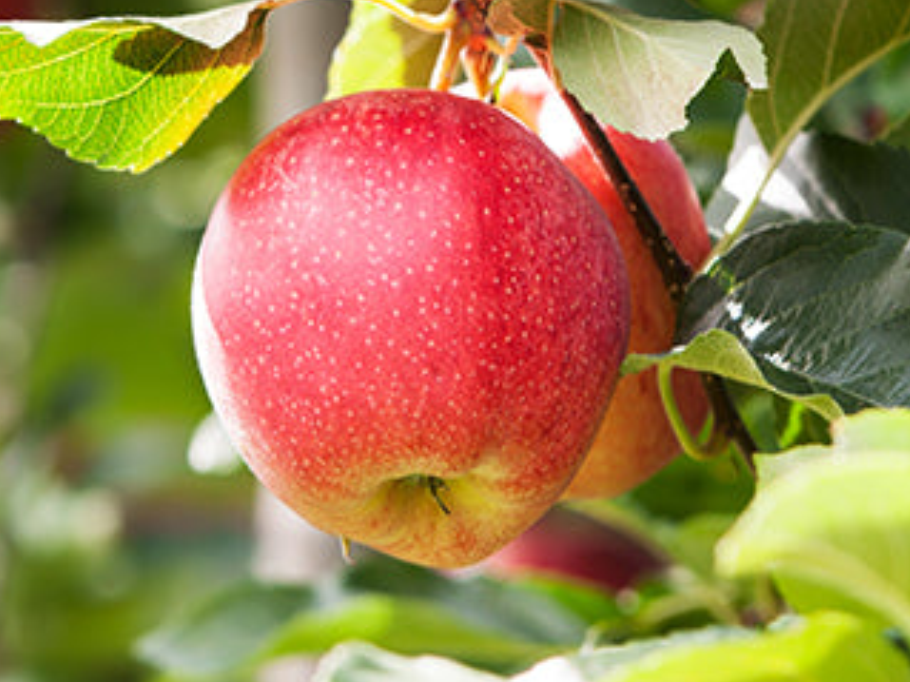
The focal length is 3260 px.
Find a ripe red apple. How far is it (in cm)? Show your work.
Pixel: (412, 323)
Opposite edges: (360, 95), (463, 563)
Apparent span = √((463 − 360)² + (563 − 95)²) = 479 px
True span ≈ 8.2 cm
Distance = focal length × true span / apparent span = 3260 × 8.2 / 479 = 55.8 cm
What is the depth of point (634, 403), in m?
0.638
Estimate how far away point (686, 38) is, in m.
0.577
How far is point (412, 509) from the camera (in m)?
0.577
